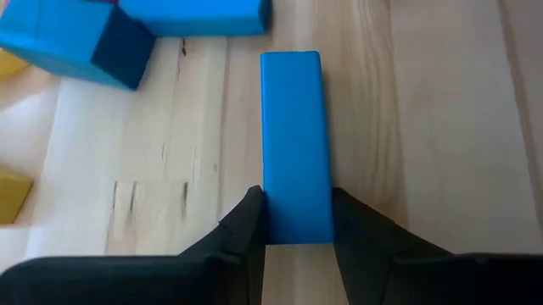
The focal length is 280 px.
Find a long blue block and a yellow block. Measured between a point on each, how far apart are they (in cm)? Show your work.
Long blue block: pixel (174, 18), depth ≈ 12.4 cm
Yellow block: pixel (15, 185), depth ≈ 12.7 cm
Gap in the image plane ≈ 10.8 cm
Depth gap = 12.7 − 12.4 = 0.3 cm
Total distance = √(gap in the image plane² + depth gap²) = √(10.8² + 0.3²) = 10.8 cm
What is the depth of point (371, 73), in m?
0.115
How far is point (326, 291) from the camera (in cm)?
10.3
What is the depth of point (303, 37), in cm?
12.3
